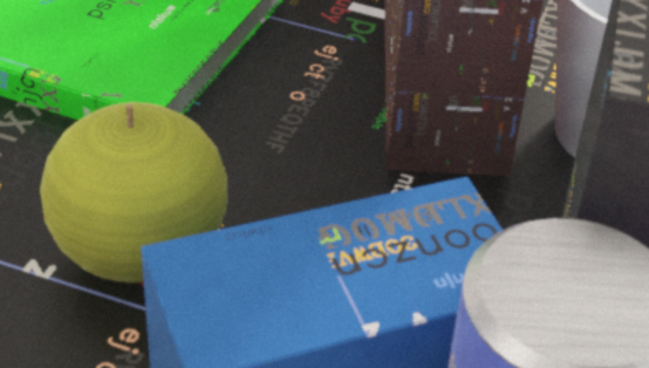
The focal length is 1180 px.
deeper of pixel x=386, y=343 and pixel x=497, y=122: pixel x=497, y=122
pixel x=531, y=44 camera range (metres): 0.51
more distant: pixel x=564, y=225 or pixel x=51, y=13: pixel x=51, y=13
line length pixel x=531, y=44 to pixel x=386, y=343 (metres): 0.17
